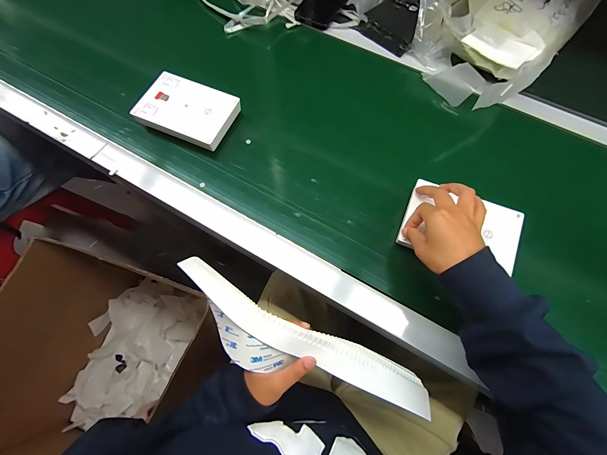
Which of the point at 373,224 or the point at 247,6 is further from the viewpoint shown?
the point at 373,224

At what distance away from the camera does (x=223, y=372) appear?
13.75 inches

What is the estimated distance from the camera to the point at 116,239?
1.220 meters

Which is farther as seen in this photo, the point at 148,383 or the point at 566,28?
the point at 148,383

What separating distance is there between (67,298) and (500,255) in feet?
3.385

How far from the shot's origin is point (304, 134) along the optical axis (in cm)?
75.2

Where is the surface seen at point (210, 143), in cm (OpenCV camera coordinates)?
(-14.4, -12.9, 41.2)

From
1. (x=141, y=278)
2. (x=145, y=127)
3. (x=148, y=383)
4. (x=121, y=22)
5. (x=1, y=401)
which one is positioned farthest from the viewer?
(x=121, y=22)

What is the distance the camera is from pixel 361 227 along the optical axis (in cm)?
82.3

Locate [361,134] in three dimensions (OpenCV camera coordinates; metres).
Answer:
(0.159, -0.258, 0.738)

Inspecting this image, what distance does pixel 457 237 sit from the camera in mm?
276

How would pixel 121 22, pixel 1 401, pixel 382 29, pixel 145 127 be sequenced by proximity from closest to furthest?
pixel 145 127, pixel 382 29, pixel 1 401, pixel 121 22

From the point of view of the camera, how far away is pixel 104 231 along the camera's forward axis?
1.209 metres

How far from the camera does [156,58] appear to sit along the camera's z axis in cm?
145.9

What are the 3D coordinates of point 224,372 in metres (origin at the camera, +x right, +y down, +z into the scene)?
(-0.103, 0.189, 0.348)

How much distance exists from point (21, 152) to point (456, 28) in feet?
3.198

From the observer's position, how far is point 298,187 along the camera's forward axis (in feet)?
2.666

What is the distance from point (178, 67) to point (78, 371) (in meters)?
1.572

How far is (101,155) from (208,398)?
512 mm

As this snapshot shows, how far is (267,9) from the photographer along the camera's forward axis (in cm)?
55.3

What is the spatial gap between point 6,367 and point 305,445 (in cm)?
86.6

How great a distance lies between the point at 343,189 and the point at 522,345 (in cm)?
61.8
